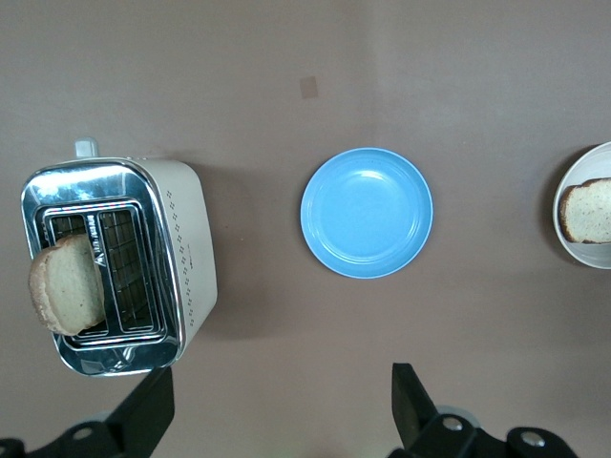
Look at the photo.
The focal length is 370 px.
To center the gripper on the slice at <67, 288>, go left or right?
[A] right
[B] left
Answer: [B] left
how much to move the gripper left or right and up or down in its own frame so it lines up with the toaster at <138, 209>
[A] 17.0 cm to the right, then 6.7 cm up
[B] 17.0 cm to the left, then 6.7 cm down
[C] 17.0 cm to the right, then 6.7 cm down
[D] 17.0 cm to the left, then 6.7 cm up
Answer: [D] 17.0 cm to the left, then 6.7 cm up
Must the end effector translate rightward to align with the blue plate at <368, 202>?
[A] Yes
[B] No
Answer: [A] Yes
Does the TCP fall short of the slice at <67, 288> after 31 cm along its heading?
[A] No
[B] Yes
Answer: [A] No
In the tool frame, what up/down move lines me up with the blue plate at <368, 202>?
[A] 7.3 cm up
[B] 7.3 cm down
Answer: [A] 7.3 cm up
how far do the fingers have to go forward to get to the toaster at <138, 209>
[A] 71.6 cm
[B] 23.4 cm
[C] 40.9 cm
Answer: [B] 23.4 cm
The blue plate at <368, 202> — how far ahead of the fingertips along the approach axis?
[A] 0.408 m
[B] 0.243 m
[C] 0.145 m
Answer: [A] 0.408 m
